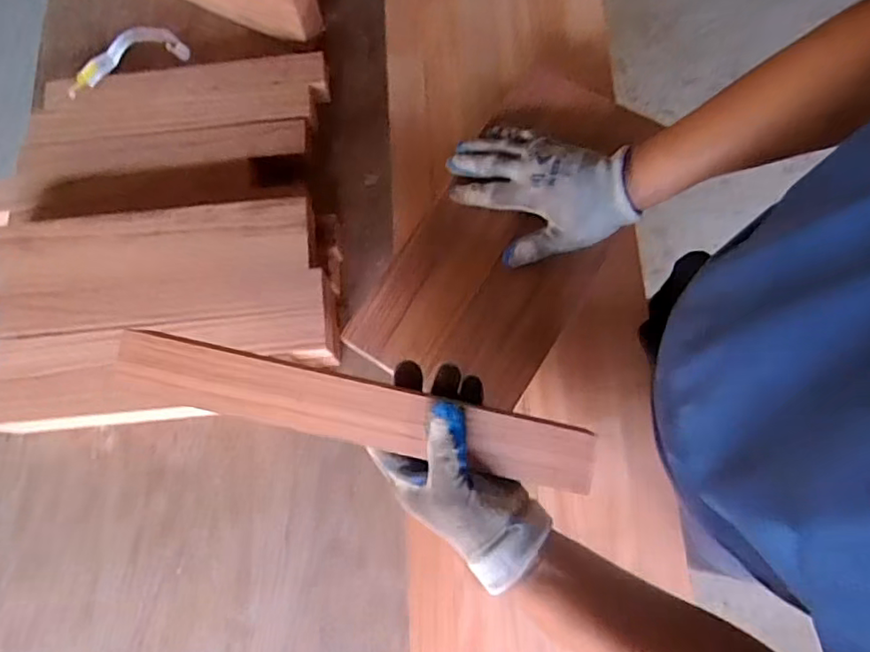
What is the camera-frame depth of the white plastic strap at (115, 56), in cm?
77.9
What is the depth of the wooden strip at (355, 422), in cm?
44.8
